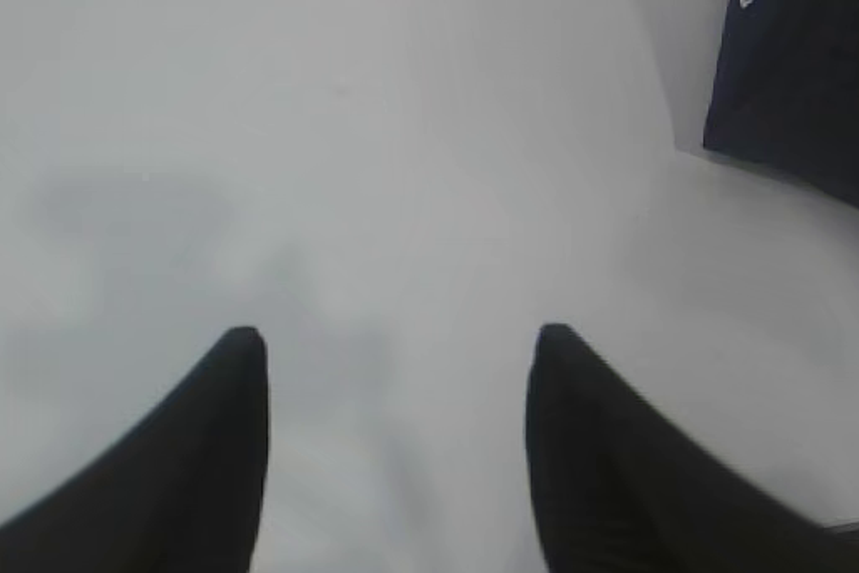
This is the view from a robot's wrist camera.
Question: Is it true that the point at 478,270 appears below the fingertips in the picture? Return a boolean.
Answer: false

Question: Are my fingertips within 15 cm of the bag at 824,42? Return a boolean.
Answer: false

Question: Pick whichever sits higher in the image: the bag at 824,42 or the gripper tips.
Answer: the bag at 824,42

